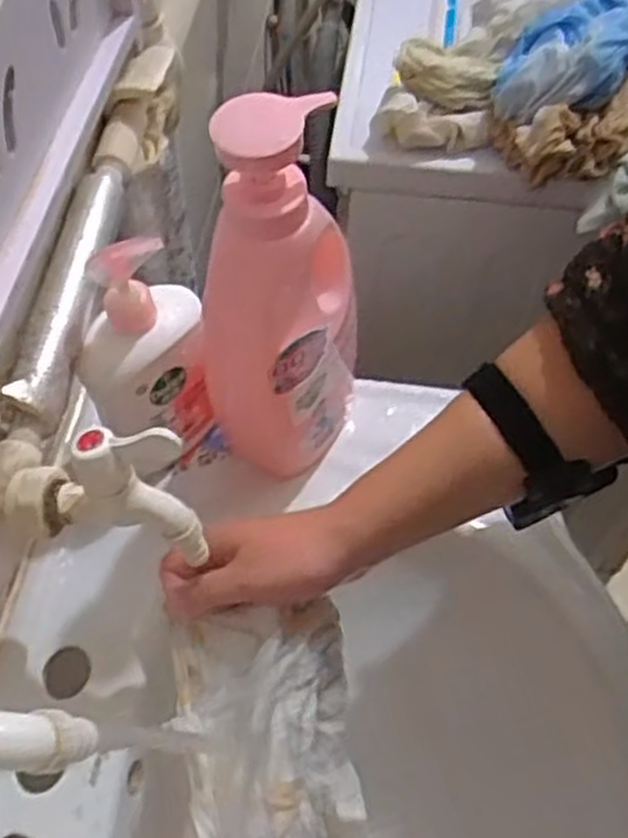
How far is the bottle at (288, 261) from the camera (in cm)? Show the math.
Endpoints: (278, 93), (278, 479)
True span ~ 23.5 cm
Span in the image = 479 - 93 = 386 px
Focal length ~ 850 px
Depth = focal length * true span / span in the image = 850 * 23.5 / 386 = 51.7 cm
